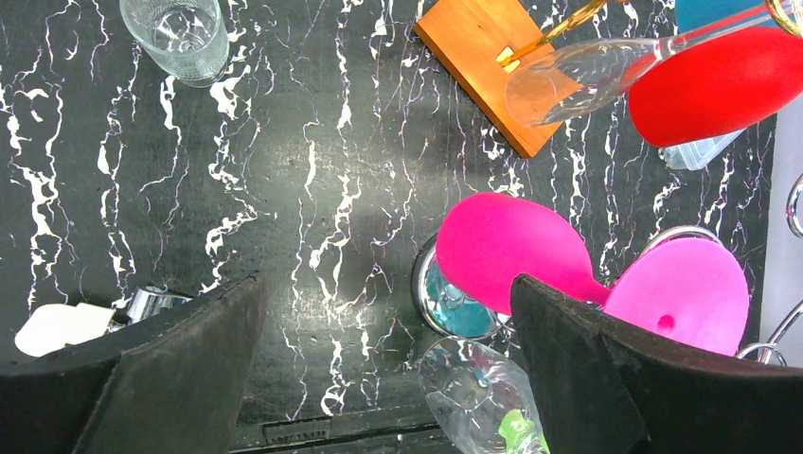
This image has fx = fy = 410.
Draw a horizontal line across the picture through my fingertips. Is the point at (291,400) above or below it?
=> Below.
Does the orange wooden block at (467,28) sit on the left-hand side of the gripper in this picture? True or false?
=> False.
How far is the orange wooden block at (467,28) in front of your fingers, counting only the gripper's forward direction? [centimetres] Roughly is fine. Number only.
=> 40
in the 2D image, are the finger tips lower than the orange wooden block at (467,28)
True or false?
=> True.
